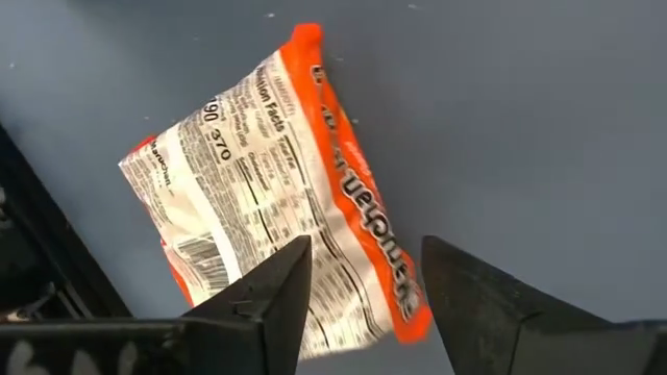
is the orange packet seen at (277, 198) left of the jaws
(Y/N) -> Y
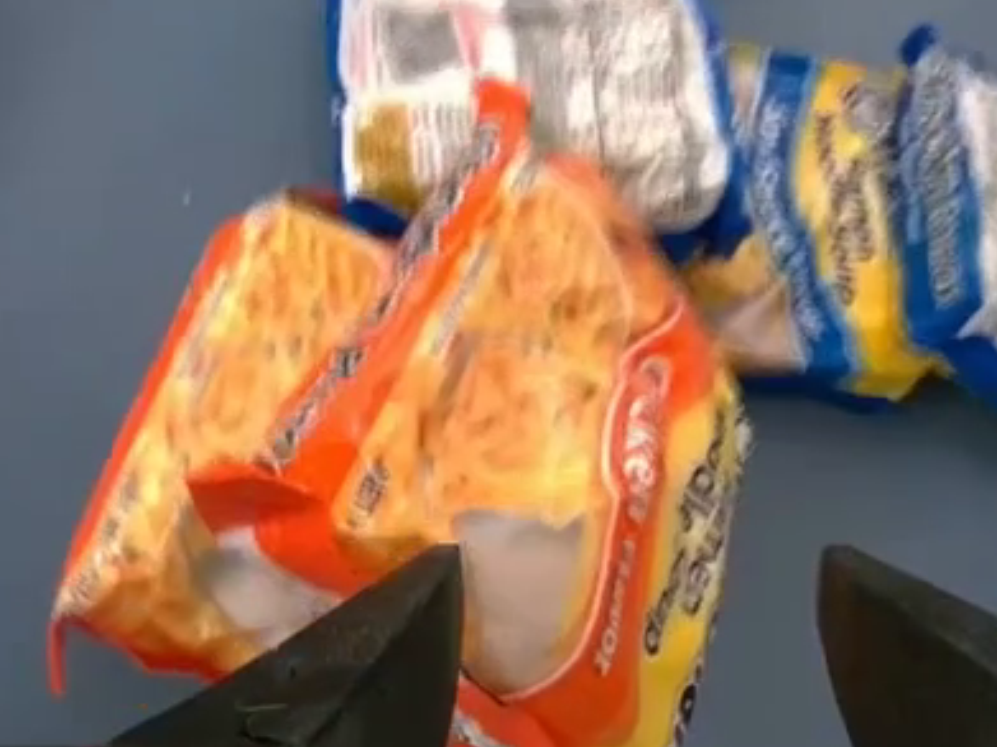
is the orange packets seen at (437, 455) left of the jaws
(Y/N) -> Y
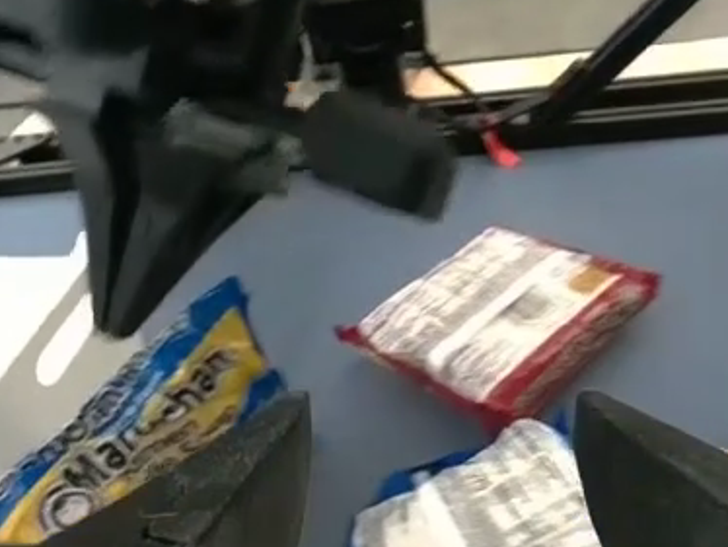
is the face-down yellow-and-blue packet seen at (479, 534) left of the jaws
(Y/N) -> N
